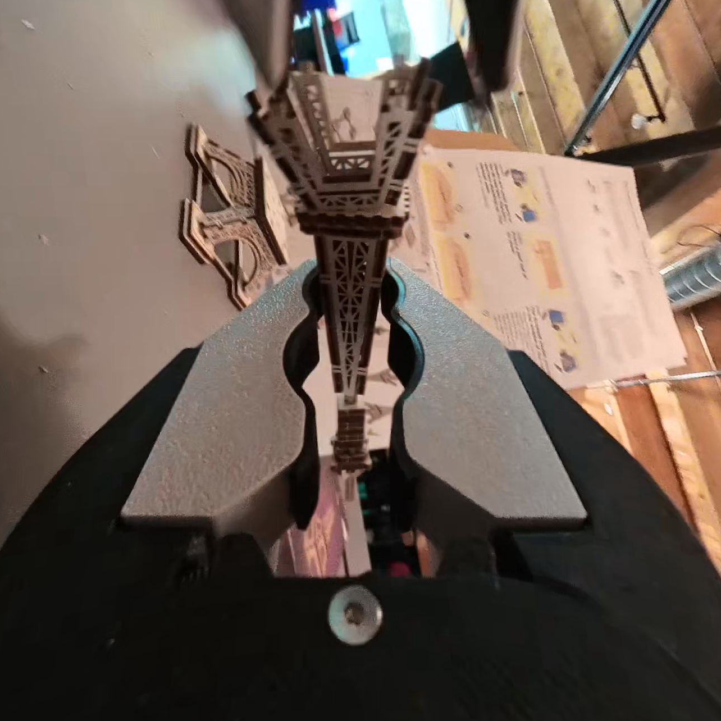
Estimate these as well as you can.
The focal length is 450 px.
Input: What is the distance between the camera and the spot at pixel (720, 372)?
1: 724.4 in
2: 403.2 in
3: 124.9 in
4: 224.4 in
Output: 3
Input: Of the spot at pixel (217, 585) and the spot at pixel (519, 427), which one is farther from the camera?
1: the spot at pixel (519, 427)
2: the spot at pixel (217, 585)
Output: 1
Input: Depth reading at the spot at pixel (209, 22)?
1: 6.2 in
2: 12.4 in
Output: 2
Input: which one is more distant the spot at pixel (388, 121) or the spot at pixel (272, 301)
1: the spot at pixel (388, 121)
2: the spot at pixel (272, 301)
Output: 2
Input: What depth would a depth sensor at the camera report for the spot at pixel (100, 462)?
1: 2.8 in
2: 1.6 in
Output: 1
